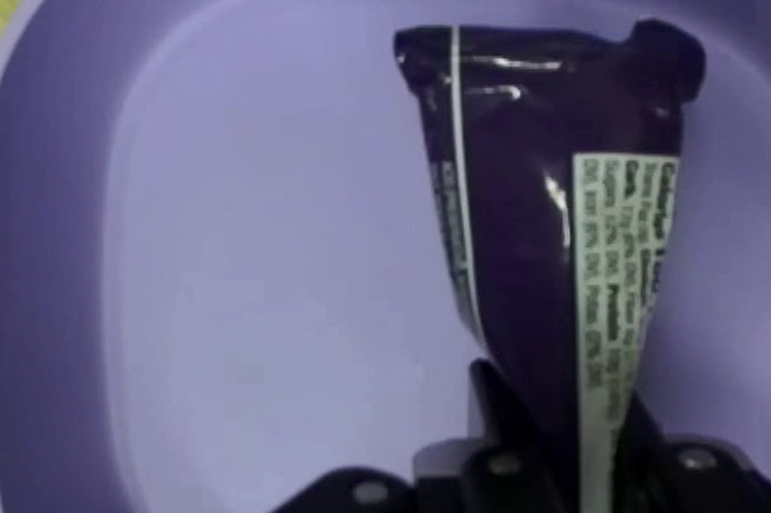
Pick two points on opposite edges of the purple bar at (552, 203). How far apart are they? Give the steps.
Actual span ~ 6.4 cm
Edges: (547, 30), (560, 465)
Apparent span = sqrt((560 - 547)**2 + (465 - 30)**2) = 435 px
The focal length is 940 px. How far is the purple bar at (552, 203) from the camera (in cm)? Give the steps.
Depth = focal length * actual span / apparent span = 940 * 6.4 / 435 = 13.8 cm
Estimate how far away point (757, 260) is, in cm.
18.1
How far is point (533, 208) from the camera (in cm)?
13.6
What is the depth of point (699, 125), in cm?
17.6
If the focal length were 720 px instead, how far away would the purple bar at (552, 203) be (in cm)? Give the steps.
Depth = focal length * actual span / apparent span = 720 * 6.4 / 435 = 10.6 cm
